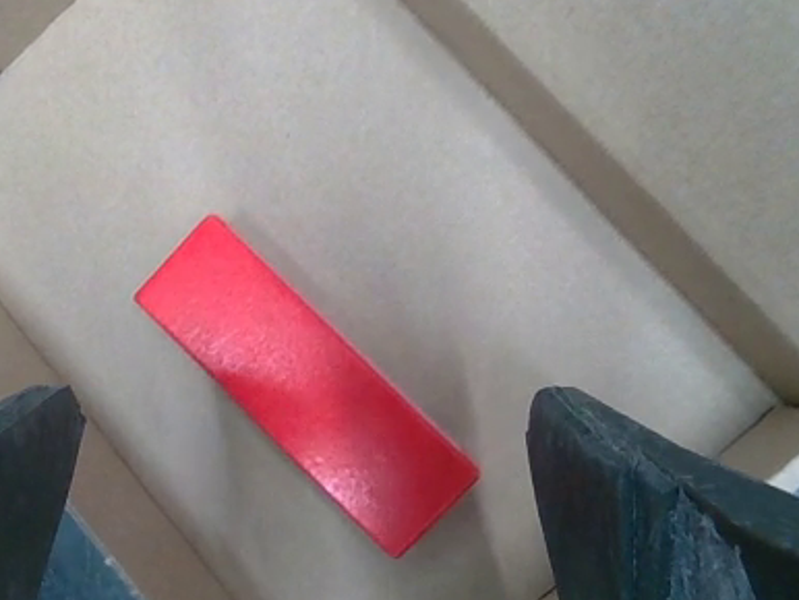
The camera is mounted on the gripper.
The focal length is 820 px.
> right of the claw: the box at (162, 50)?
no
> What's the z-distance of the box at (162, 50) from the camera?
21.0 cm
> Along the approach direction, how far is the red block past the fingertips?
2.5 cm
